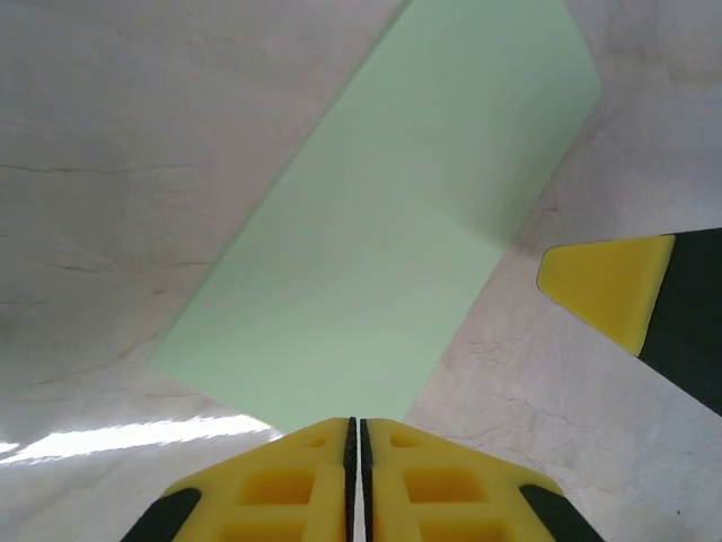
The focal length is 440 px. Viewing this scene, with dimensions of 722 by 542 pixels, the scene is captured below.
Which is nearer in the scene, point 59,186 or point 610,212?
point 59,186

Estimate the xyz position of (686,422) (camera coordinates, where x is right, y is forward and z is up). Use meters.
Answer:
(0.259, 0.342, -0.117)

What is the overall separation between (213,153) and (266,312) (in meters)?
0.048

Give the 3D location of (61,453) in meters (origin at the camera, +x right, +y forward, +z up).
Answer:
(-0.074, 0.110, -0.045)

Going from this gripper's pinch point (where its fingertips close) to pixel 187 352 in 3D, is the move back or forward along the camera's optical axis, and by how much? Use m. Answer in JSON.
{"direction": "forward", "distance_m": 0.031}

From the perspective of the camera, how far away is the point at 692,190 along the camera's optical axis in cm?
27.9

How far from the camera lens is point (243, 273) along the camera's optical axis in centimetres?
12.8

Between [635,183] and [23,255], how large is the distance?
0.272m

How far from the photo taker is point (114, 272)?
0.361 feet

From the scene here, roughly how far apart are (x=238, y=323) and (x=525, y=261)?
13.1cm

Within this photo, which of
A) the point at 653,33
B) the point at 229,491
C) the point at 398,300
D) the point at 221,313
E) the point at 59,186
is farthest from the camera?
the point at 653,33

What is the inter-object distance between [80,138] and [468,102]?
127 millimetres

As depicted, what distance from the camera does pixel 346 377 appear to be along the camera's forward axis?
0.155m

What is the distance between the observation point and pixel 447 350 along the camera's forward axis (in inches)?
7.09

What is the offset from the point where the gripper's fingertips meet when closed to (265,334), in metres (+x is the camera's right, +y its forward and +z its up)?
(-0.028, 0.042, 0.016)

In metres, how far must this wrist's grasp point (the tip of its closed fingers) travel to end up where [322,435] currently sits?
0.015

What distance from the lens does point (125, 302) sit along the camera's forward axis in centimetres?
11.3

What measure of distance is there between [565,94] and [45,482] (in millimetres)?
231

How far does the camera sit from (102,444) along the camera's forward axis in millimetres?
115

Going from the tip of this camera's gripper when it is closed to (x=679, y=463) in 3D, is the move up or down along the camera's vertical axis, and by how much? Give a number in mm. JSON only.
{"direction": "down", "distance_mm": 116}

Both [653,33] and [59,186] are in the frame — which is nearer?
[59,186]

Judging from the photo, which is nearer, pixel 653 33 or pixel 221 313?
pixel 221 313

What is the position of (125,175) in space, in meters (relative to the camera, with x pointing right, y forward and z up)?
(-0.056, 0.108, 0.024)

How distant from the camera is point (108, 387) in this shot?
4.48 inches

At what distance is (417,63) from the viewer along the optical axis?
149 mm

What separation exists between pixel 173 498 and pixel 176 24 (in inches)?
4.16

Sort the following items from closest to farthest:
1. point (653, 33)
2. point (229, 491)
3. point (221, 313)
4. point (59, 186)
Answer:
point (229, 491)
point (59, 186)
point (221, 313)
point (653, 33)
